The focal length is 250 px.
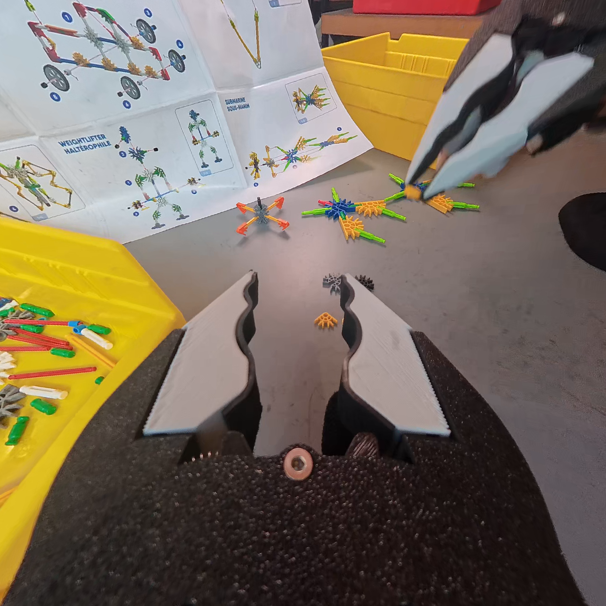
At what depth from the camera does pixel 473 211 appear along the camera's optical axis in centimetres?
30.4

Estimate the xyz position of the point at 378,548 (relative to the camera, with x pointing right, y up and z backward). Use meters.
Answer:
(0.012, -0.040, -0.042)

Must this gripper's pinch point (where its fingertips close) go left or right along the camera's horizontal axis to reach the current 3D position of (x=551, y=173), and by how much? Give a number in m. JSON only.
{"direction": "right", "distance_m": 0.336}

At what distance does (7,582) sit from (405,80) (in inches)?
20.31

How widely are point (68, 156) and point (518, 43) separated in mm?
408

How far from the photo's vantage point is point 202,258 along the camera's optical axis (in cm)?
27.8

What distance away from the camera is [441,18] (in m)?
0.491

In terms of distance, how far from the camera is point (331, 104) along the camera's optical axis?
0.380 metres

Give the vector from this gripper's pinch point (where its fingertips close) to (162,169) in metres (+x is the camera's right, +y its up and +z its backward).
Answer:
(-0.176, 0.152, -0.166)

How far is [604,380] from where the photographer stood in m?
0.179

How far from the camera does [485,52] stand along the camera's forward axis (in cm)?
17.6

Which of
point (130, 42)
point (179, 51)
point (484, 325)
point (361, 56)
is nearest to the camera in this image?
point (484, 325)

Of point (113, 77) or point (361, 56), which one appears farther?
point (361, 56)

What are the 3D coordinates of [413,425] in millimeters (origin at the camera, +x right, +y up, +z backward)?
(27, -31, -63)

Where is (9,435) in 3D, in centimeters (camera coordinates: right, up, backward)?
(-19.2, -8.7, -16.6)

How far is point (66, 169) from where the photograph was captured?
278mm

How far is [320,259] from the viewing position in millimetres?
268

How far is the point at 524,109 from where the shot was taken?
160mm

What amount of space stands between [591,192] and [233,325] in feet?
1.520

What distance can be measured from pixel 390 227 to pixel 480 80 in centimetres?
13.7

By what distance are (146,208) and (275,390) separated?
0.294 m

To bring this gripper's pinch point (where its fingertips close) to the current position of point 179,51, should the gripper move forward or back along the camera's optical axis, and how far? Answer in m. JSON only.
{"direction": "forward", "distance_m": 0.120}

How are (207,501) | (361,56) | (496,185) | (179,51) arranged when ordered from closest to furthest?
(207,501), (179,51), (496,185), (361,56)

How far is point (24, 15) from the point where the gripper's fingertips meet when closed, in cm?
32.5

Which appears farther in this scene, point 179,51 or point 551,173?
point 551,173

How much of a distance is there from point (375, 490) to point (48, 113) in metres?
0.388
